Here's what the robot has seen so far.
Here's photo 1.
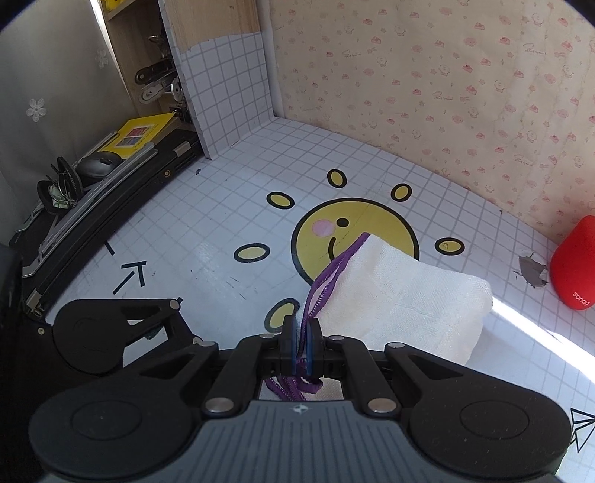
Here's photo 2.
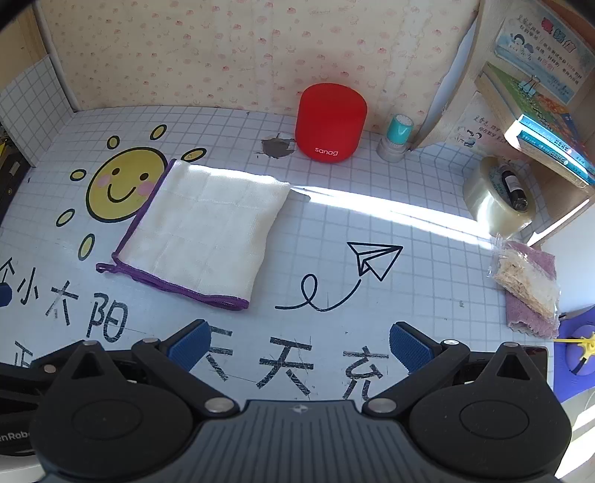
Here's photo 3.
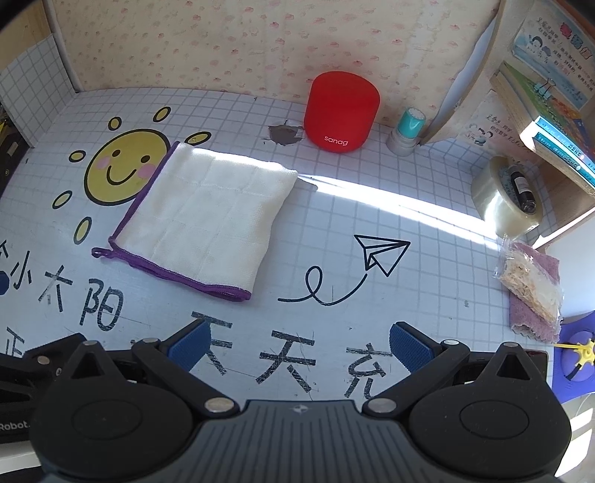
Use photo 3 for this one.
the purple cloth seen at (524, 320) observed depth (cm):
23
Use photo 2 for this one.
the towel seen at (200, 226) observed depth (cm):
25
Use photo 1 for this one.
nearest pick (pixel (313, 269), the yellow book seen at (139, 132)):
pixel (313, 269)
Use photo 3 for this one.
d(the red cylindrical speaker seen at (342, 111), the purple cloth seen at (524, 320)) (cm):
31
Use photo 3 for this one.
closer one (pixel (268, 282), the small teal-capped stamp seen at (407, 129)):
pixel (268, 282)
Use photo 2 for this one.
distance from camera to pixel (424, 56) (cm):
23
